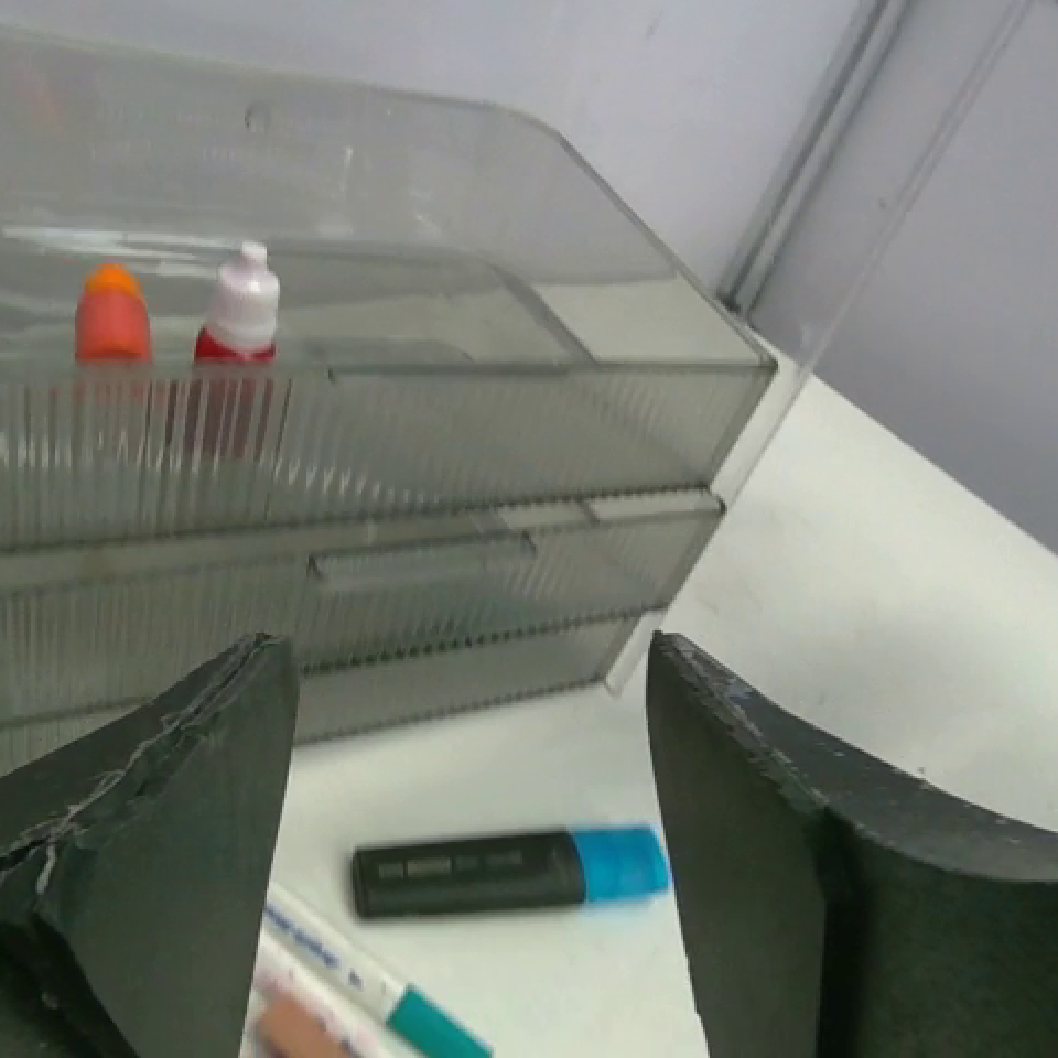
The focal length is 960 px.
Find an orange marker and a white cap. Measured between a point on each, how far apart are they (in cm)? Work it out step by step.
Orange marker: at (111, 309), depth ≈ 27.0 cm
White cap: at (241, 318), depth ≈ 24.1 cm
Offset across the image ≈ 4.5 cm
Depth offset = 27.0 − 24.1 = 2.9 cm
Distance = √(offset across the image² + depth offset²) = √(4.5² + 2.9²) = 5.4 cm
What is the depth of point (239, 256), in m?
0.237
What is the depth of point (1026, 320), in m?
0.662
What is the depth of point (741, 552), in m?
0.500
